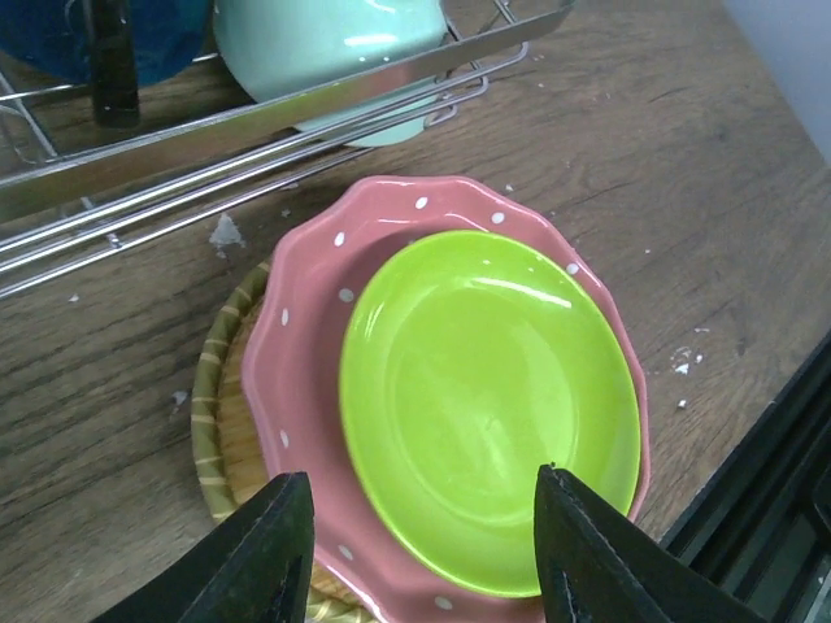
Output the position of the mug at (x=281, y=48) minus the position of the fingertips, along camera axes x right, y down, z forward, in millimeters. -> (-57, -143, 109)
